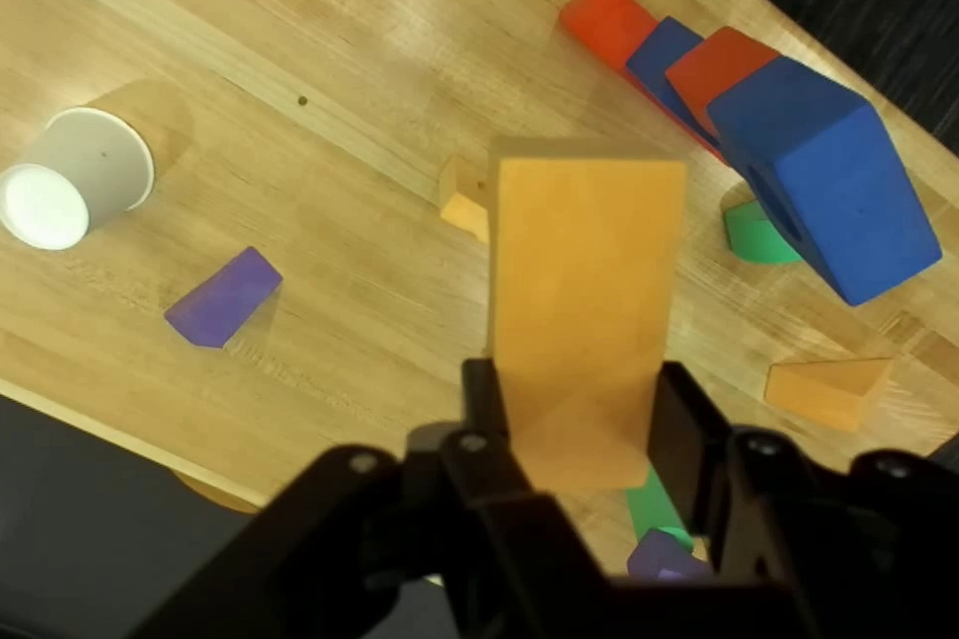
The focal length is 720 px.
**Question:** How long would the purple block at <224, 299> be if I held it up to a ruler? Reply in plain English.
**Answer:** I make the purple block at <224, 299> about 9.2 cm.

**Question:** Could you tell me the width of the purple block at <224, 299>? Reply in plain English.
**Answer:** I'd say 4.4 cm.

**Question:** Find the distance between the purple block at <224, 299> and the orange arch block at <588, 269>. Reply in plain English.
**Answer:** Around 45.5 cm.

